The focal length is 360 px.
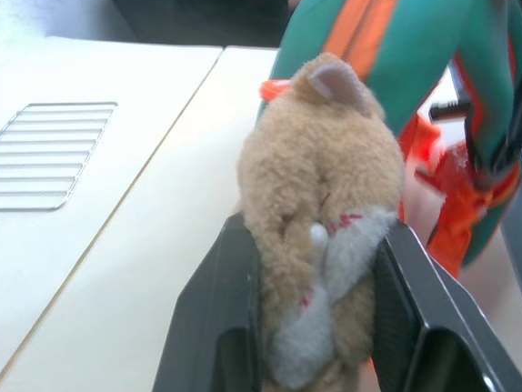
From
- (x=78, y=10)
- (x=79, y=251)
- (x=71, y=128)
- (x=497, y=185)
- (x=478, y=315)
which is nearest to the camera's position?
(x=478, y=315)

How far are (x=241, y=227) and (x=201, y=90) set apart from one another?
56.2 cm

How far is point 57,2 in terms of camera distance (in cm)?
78.0

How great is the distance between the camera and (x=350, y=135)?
0.265ft

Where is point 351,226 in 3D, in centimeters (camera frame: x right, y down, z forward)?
(1.8, 0.6, 7.1)

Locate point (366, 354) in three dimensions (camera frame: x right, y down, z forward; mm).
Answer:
(21, 31, 71)

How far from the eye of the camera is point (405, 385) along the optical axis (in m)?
0.062

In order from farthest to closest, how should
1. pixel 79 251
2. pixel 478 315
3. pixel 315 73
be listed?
pixel 79 251, pixel 315 73, pixel 478 315

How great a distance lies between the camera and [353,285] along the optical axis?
7.0cm

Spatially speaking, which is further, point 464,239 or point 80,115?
point 80,115

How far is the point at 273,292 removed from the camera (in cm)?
6.9

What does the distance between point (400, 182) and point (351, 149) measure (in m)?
0.013

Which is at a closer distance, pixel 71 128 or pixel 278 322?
pixel 278 322

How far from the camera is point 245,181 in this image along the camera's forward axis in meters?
0.082

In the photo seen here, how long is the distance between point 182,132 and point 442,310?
0.488 metres

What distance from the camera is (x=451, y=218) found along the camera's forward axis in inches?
10.86

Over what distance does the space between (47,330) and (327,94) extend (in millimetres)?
339

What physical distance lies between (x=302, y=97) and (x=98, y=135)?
1.620 ft

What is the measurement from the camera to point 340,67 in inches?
3.20

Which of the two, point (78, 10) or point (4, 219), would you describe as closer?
point (4, 219)

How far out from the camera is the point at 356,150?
78mm

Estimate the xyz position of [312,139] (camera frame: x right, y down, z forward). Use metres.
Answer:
(0.012, -0.013, 0.080)

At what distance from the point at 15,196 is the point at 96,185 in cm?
9.4
